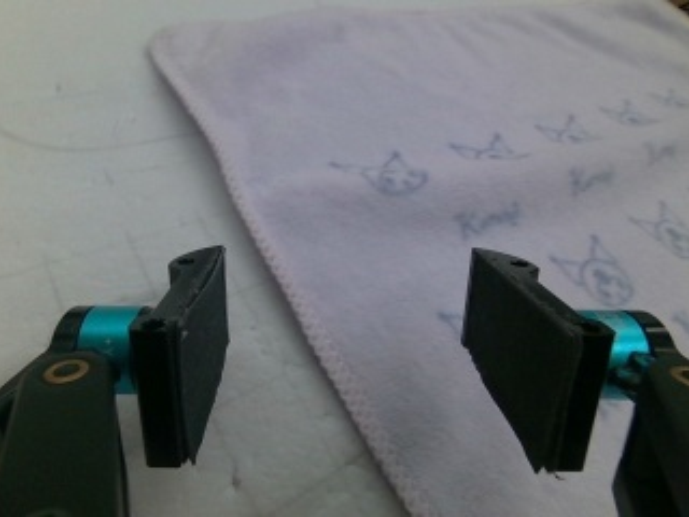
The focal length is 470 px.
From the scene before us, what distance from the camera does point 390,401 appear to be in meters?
0.12

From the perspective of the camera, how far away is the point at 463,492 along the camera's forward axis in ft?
0.36

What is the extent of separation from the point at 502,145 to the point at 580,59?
4.77 inches

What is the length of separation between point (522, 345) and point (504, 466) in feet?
0.16

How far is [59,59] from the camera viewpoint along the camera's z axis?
14.1 cm

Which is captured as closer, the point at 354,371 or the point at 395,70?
the point at 354,371

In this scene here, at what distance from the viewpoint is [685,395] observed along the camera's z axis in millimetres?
65

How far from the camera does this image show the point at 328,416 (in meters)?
0.11

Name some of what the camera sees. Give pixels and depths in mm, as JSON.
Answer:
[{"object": "towel", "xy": [494, 130], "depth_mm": 200}]

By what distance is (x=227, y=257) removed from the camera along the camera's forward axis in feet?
0.40

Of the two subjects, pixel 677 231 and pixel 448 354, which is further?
pixel 677 231

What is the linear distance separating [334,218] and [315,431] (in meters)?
0.06

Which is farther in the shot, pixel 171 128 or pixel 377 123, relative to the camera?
pixel 377 123

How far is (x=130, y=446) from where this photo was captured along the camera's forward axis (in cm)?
8.0

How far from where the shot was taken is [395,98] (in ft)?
0.62

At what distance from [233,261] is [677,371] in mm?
93

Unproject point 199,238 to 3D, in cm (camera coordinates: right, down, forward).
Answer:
(-3.9, -0.5, 12.2)

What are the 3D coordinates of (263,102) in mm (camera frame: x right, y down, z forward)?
(-28, -55, 162)
